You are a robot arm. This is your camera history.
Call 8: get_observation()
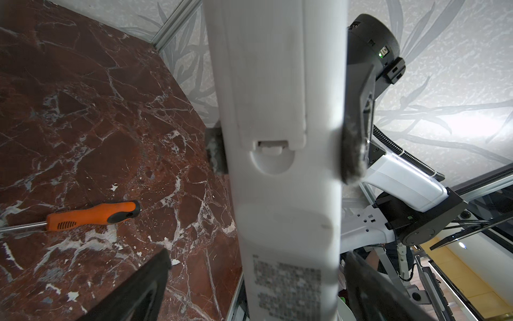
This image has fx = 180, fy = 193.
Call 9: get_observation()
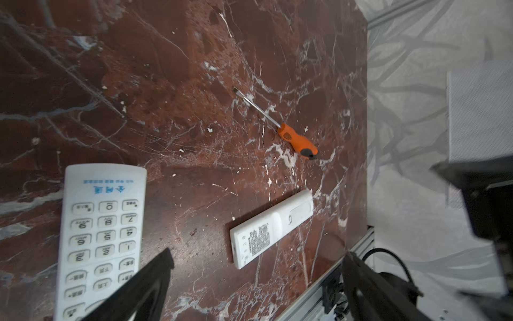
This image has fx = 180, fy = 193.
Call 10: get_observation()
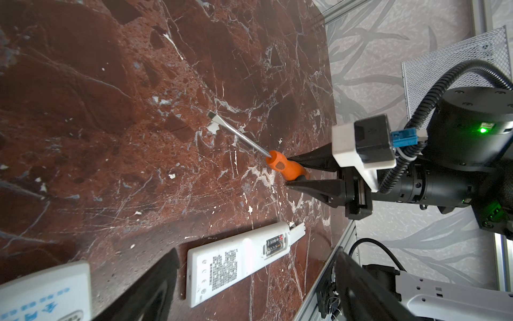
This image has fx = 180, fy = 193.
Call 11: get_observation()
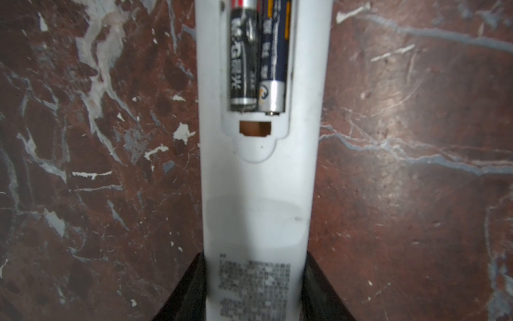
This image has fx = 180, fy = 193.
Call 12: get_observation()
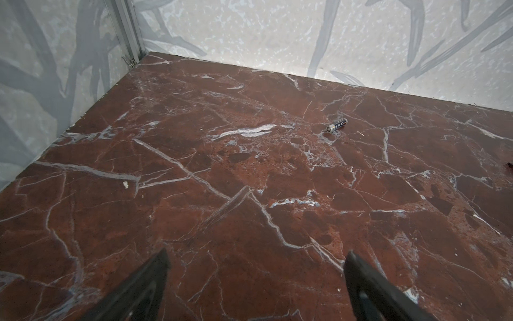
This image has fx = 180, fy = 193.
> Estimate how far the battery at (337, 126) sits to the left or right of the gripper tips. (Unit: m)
Should be 0.131 m right.
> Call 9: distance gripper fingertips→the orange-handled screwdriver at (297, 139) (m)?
0.241 m.
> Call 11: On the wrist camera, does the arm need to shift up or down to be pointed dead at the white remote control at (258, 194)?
That's a move up.
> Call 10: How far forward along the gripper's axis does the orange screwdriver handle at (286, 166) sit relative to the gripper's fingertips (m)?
0.147 m from the fingertips.
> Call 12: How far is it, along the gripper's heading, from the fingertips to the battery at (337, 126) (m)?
0.209 m ahead.
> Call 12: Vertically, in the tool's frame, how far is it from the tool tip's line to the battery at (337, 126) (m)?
Looks like 0.006 m up.
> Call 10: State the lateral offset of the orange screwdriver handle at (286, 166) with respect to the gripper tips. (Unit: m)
Probably 0.043 m right.
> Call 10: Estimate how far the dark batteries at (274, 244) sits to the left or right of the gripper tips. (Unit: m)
That's 0.032 m right.
